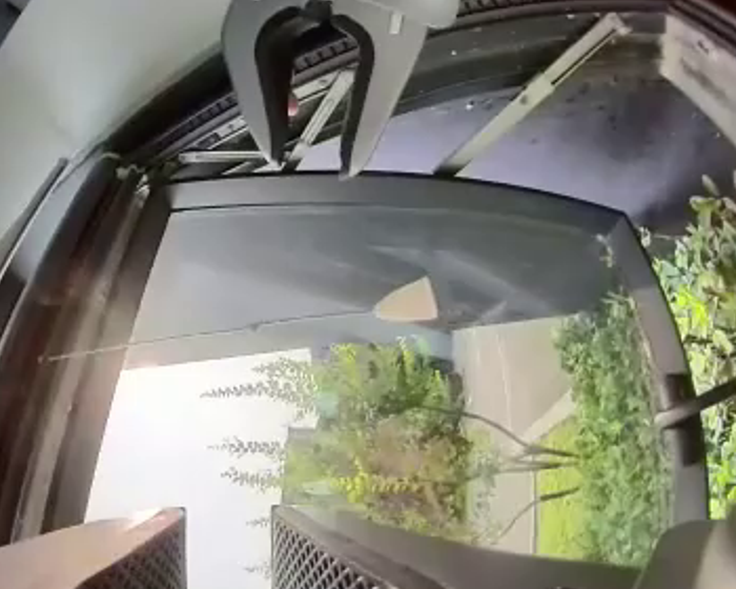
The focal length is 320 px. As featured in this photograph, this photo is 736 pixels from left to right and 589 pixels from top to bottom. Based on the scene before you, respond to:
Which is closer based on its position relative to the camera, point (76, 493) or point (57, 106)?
point (76, 493)

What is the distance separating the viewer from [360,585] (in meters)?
0.056

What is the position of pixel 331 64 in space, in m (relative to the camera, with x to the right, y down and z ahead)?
(-0.022, -0.254, 0.329)

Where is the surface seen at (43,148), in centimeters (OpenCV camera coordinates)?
(-51.5, -29.3, 34.5)

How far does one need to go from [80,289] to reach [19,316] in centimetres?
7.6

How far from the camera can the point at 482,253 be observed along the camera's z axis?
1.609ft

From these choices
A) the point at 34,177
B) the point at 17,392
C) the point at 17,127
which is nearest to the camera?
the point at 17,392

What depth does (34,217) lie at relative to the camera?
290 millimetres

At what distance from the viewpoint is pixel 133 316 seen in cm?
32.1

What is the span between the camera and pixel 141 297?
0.345 metres

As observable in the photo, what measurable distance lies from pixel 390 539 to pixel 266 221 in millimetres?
455

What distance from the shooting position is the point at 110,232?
1.030ft

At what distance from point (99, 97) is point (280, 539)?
570 mm

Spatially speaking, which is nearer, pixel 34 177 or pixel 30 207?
pixel 30 207

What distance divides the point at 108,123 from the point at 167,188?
5.88 inches

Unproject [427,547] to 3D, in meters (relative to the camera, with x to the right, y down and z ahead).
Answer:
(0.019, 0.060, 0.067)

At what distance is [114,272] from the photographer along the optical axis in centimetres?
30.7

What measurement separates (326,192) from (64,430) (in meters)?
0.457

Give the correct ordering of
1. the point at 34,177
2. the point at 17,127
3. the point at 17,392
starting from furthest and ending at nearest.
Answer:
the point at 34,177 → the point at 17,127 → the point at 17,392

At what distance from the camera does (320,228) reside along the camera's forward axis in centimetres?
47.0

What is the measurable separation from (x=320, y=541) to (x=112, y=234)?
42.0 centimetres

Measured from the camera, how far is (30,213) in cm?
28.8

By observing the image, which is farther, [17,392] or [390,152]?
[390,152]
